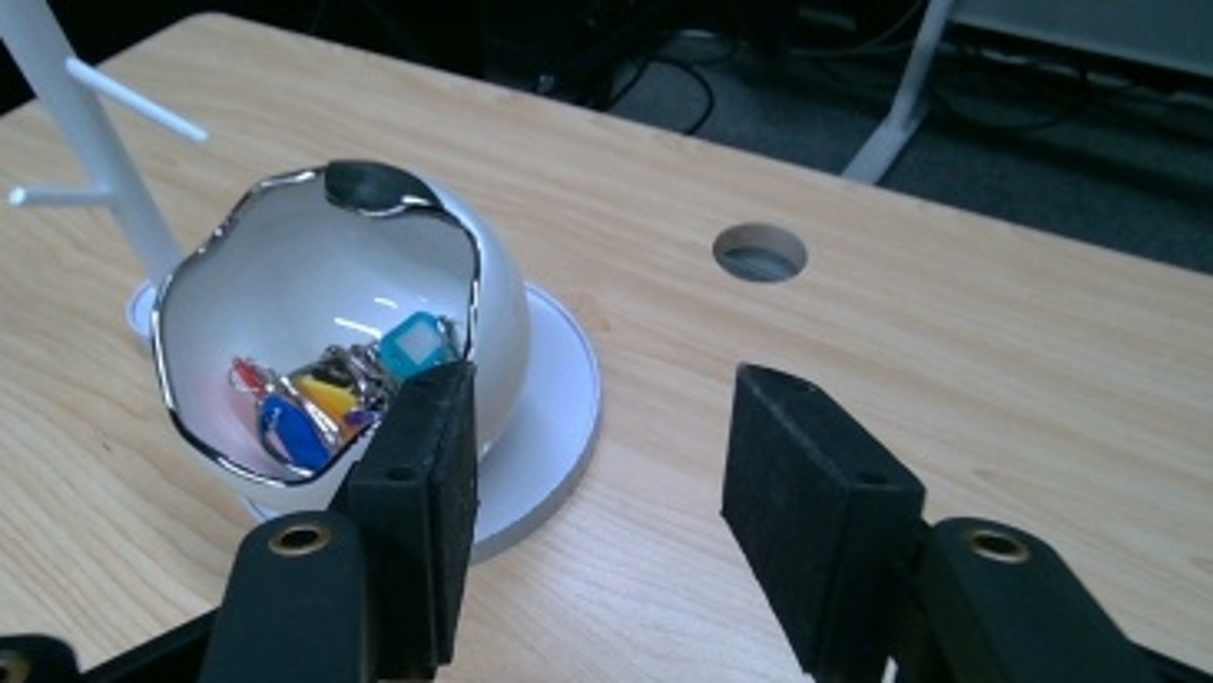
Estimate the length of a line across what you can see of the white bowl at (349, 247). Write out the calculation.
Actual size: about 13.2 cm
Opposite edges: (159, 386), (516, 272)
Size in pixels = sqrt((516 - 159)^2 + (386 - 272)^2) = 375 px
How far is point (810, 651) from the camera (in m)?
0.081
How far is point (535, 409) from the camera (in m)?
0.313
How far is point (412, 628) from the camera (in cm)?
7.8
